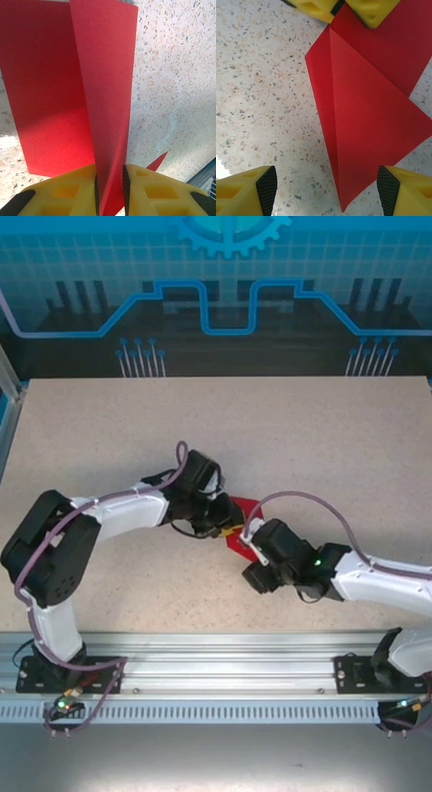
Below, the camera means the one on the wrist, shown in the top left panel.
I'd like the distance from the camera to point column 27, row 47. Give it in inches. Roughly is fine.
3in
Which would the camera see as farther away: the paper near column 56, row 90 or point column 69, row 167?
point column 69, row 167
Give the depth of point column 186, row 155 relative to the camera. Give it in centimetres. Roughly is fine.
33cm
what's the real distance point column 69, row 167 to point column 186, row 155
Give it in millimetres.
265mm
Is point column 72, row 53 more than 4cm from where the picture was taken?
yep
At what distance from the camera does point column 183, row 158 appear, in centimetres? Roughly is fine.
32cm
